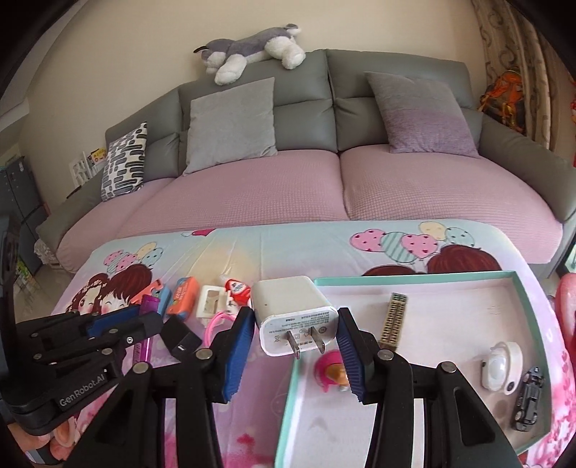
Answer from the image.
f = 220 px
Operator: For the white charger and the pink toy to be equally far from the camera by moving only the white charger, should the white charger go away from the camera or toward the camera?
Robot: Away from the camera.
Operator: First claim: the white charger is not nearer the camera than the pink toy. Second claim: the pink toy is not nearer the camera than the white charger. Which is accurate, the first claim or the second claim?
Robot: The second claim.
